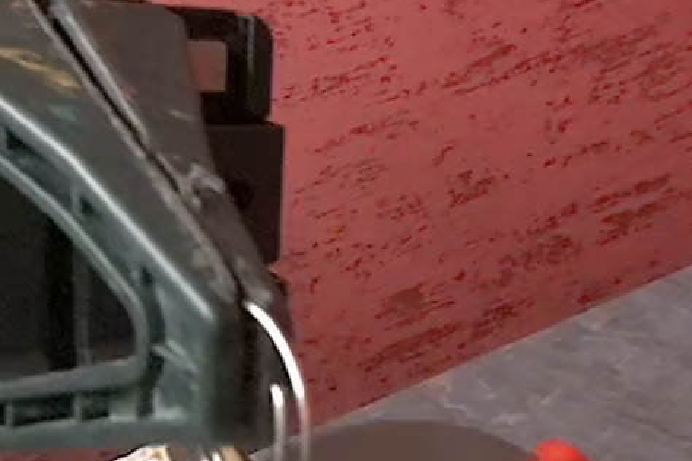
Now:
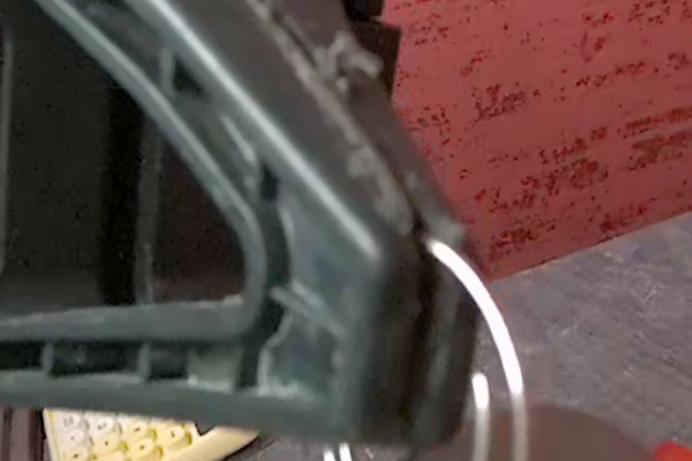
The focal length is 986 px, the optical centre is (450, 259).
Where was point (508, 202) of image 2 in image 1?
[488, 281]
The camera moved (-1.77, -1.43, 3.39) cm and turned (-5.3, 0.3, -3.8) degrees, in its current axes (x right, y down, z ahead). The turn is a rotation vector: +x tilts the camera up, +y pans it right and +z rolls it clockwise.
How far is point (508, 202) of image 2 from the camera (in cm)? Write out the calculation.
In image 1: (488, 281)
Lens distortion: small
Without the rotation = (488, 281) rotated by (5.3, -0.3, 3.8) degrees = (484, 192)
Parallax in x = 484 − 508 = -24 px
Pixels from centre = 484 − 450 = 34 px
Depth = (focal length × move right − pixels from centre × move ahead) ÷ parallax = (986 × (-1.77) − 34 × 3.39) ÷ (-24) = (-1745.22 − 115.26) ÷ (-24) = -1860.48 ÷ (-24) = 77.5 cm
